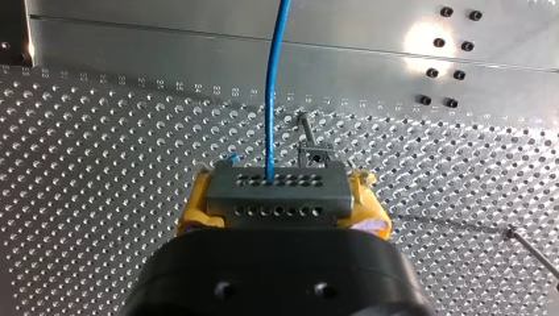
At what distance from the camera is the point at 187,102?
461 mm

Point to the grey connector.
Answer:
[277,198]

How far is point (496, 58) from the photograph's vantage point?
44.0 cm

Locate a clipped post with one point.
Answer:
[309, 146]

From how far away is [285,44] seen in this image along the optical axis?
435mm

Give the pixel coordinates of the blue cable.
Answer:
(270, 86)

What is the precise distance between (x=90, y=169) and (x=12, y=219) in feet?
0.43

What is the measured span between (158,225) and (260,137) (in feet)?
0.61

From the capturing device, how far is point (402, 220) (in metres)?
0.52

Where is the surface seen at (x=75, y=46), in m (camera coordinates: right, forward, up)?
(-0.224, 0.434, 0.133)

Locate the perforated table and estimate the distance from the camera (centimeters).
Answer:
(99, 165), 49.2 centimeters

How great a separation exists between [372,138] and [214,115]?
19.0 cm

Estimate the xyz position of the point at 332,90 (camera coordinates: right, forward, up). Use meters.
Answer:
(0.059, 0.454, 0.090)

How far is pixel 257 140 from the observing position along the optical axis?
0.48m

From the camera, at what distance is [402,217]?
1.699ft

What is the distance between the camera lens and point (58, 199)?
0.48 metres

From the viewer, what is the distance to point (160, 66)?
44.3 cm

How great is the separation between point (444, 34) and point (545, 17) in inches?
4.21
